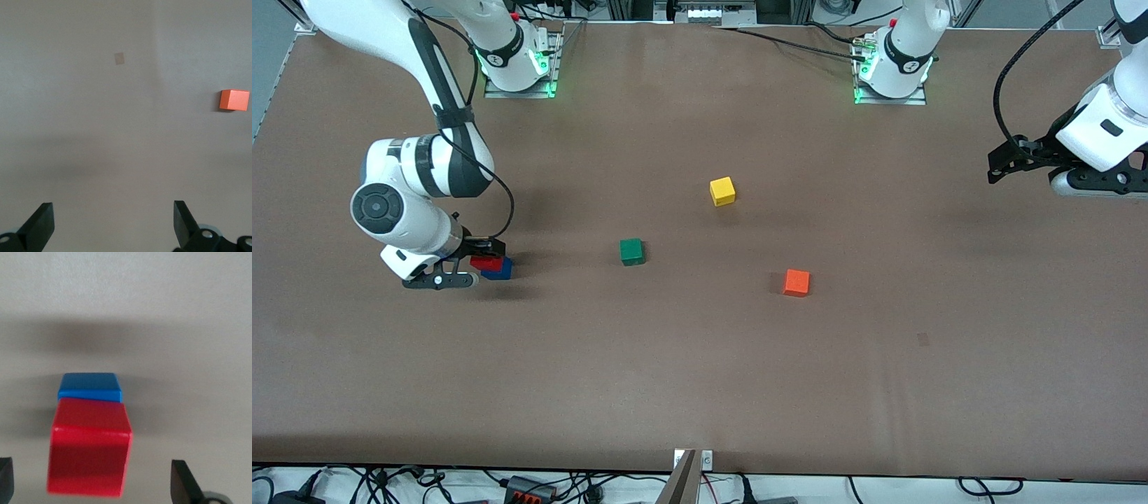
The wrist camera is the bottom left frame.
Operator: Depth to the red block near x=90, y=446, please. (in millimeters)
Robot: 165 millimeters.
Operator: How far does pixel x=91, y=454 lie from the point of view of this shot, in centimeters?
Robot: 16.7 centimeters.
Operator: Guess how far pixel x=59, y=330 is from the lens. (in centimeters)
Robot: 23.5 centimeters.
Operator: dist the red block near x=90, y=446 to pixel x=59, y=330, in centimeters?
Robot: 11.5 centimeters.
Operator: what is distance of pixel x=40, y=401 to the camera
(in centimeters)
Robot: 25.1 centimeters.
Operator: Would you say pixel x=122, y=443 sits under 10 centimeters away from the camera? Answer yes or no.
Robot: No.
